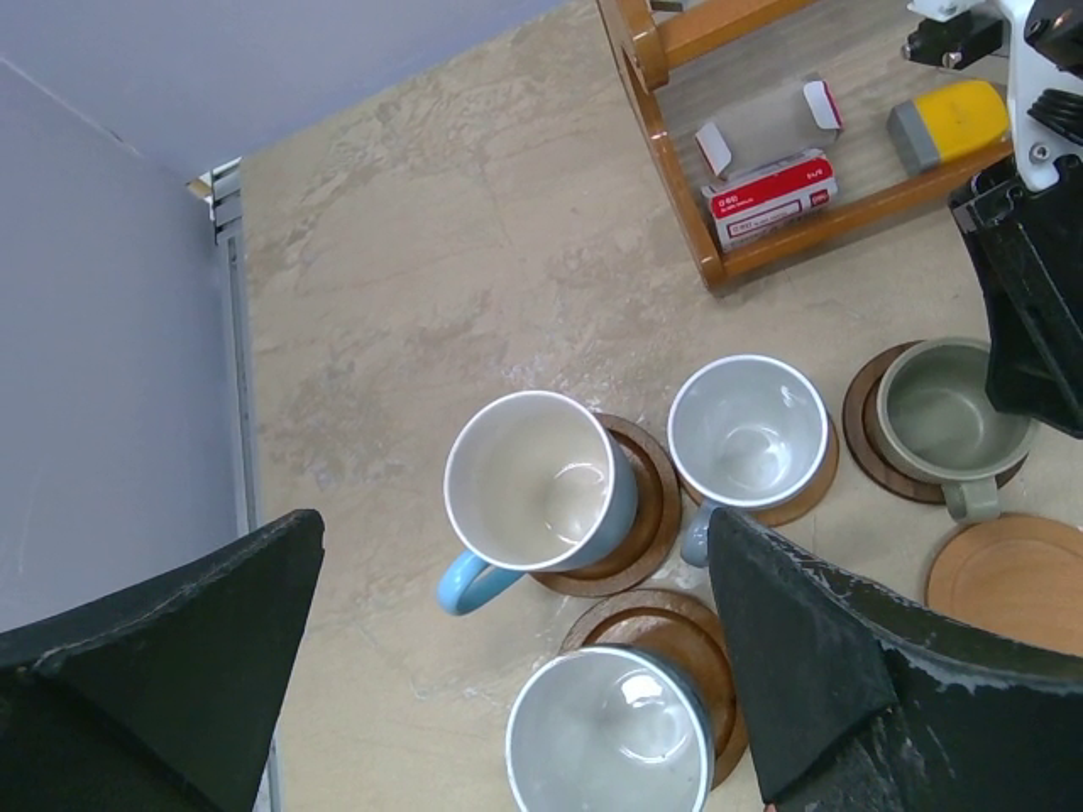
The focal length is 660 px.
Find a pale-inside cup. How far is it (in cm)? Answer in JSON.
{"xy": [606, 735], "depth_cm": 34.3}
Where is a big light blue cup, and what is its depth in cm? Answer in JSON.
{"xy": [538, 482], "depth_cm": 38.6}
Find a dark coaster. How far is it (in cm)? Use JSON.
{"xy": [645, 548], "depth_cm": 37.6}
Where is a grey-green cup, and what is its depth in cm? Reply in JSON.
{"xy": [941, 432], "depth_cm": 34.0}
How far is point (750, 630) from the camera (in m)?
0.115
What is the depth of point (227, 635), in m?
0.101
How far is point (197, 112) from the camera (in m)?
0.547
